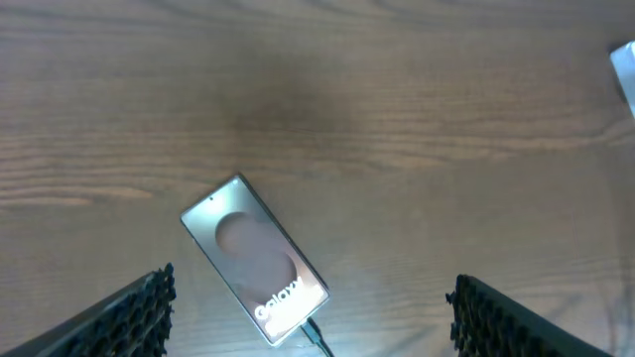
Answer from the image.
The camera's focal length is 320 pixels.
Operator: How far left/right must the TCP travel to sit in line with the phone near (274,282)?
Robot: left by 4.7 cm
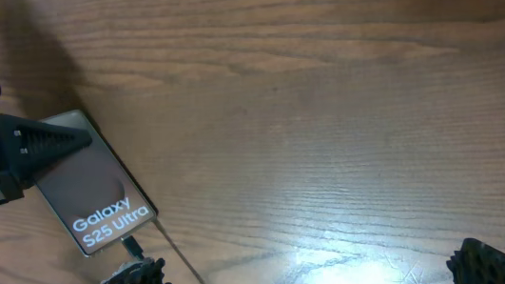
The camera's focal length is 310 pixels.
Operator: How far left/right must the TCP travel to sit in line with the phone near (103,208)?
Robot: left by 22.0 cm
